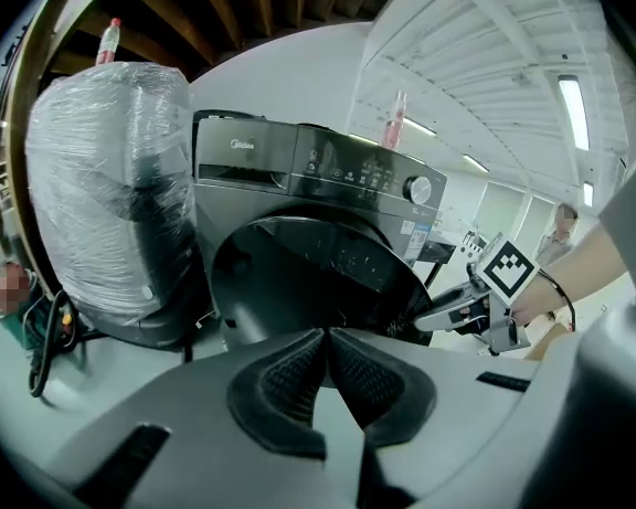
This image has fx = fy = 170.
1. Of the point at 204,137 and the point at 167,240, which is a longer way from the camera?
point at 167,240
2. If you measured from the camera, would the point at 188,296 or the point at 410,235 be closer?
point at 410,235
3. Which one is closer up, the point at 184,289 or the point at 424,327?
point at 424,327
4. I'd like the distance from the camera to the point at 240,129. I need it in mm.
254
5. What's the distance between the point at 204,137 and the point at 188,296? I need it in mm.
682
